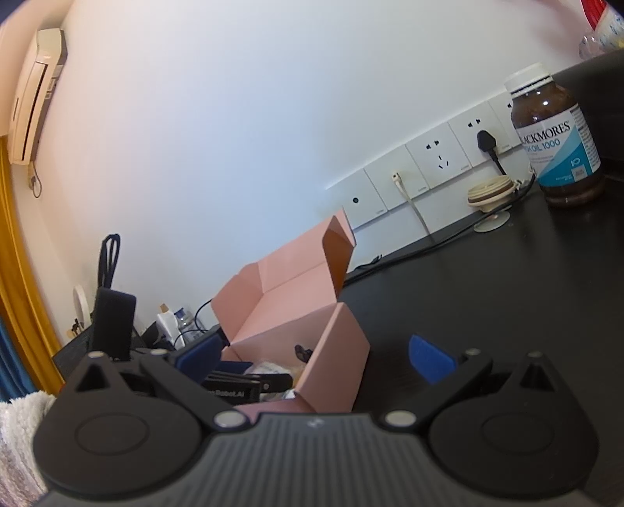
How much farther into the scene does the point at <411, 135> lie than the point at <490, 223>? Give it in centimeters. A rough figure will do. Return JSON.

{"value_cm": 8}

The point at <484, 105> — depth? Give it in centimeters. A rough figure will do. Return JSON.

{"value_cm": 35}

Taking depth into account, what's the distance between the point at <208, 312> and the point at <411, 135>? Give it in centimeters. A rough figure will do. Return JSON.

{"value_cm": 67}

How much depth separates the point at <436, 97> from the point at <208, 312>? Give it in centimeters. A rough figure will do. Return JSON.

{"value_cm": 39}

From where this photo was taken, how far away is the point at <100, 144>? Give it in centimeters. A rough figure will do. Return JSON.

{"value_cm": 72}

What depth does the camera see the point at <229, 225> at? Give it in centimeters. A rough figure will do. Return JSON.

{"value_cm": 63}

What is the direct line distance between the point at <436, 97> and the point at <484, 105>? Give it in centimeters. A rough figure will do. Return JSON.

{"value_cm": 8}

